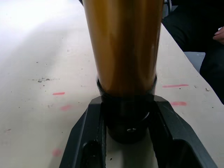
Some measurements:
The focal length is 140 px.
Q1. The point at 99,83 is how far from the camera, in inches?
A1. 2.7 inches.

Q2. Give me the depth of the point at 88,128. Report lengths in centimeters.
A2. Depth: 6.1 centimeters.

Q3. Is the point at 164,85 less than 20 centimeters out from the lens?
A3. yes

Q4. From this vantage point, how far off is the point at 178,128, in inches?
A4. It's about 2.4 inches away.

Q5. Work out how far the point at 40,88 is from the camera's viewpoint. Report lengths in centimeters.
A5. That's 12.9 centimeters.

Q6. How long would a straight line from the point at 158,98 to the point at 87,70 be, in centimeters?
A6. approx 8.4 centimeters

